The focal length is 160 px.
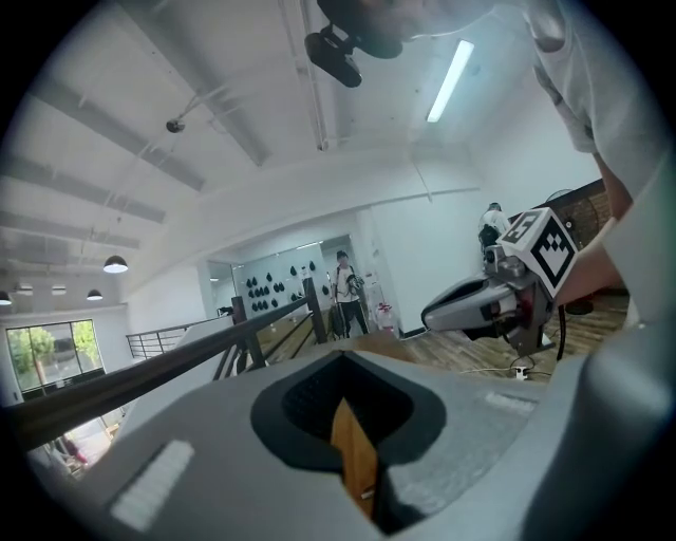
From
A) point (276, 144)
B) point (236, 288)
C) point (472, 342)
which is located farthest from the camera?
point (236, 288)

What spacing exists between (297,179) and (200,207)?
2.219 meters

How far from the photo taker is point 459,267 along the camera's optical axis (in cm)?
224.1

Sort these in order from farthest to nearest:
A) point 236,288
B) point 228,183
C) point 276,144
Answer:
1. point 236,288
2. point 228,183
3. point 276,144

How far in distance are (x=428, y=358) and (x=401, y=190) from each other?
240.9 centimetres

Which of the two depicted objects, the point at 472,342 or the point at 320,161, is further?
the point at 320,161

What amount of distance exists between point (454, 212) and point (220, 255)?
16.338 feet

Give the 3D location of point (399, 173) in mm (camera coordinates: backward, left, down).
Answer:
(-2310, -982, -1635)

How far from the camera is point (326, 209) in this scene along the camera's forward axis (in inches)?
92.93

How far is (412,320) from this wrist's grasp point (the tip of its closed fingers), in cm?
252.8

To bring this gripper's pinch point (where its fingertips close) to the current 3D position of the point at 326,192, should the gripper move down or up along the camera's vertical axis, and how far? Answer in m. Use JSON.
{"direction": "up", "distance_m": 1.318}

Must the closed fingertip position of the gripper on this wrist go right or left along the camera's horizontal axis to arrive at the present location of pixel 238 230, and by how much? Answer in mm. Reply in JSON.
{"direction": "left", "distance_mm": 1791}

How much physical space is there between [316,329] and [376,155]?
2.975 meters

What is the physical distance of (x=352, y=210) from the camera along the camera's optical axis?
8.069 feet

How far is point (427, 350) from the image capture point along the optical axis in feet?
5.728

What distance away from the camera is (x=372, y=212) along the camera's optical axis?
7.769ft

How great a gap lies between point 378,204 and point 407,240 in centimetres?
71.7

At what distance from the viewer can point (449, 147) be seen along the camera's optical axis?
89.74 inches

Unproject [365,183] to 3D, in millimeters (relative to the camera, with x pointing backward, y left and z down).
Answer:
(-2336, -408, -1423)

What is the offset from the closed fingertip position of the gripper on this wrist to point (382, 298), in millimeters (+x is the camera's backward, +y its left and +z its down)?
(-3109, -872, 485)

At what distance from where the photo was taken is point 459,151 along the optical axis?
2.269 metres

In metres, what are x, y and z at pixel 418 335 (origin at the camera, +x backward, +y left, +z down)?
(-2.219, -1.203, 0.968)

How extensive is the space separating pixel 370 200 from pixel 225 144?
253.3 cm

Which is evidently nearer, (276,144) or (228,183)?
(276,144)

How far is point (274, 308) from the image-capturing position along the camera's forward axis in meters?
4.227

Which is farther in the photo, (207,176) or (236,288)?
(236,288)

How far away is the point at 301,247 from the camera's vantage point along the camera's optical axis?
425.6cm
